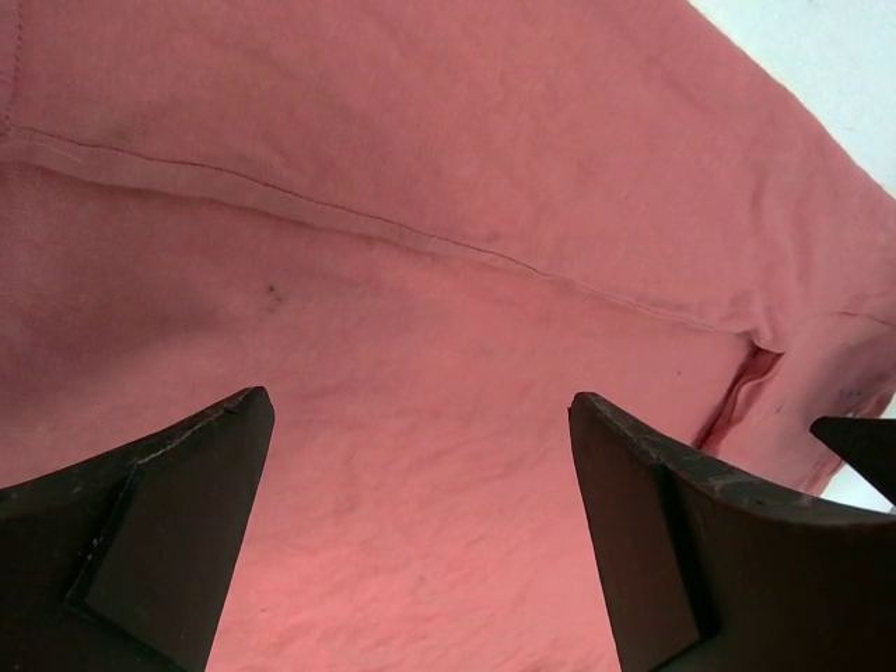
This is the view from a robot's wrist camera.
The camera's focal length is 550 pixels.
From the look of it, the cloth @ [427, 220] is 184 mm from the camera.
